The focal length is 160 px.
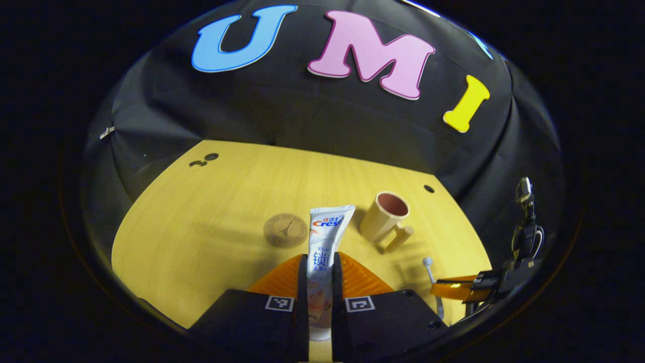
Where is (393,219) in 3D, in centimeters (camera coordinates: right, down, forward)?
(13.0, 7.2, 26.9)

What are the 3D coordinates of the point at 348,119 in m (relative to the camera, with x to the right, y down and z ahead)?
(0.088, -0.246, 0.488)

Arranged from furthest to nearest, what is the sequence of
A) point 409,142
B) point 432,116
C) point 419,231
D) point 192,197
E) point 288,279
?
point 409,142
point 432,116
point 419,231
point 192,197
point 288,279

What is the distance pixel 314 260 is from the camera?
114 mm

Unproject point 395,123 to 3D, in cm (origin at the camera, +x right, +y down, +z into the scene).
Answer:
(25.5, -24.1, 48.3)

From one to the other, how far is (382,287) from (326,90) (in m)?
0.515

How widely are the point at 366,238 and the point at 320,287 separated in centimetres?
26.9

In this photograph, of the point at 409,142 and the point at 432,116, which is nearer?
the point at 432,116

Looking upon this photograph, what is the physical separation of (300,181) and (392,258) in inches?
13.26

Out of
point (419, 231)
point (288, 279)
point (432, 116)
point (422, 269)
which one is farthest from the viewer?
point (432, 116)

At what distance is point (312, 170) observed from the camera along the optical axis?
51.9 centimetres

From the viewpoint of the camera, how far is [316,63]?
32.7 centimetres

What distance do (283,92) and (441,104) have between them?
546 mm

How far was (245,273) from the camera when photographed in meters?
0.219

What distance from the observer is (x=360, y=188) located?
0.486m

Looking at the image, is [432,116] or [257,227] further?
[432,116]

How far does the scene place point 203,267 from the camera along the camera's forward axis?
196 millimetres

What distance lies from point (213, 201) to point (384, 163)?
0.621m

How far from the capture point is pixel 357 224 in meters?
0.368

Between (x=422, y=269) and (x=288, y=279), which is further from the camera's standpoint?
(x=422, y=269)

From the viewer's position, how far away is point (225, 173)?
41.9cm

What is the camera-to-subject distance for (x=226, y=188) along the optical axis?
37.5 centimetres

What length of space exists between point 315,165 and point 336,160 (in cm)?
9.9
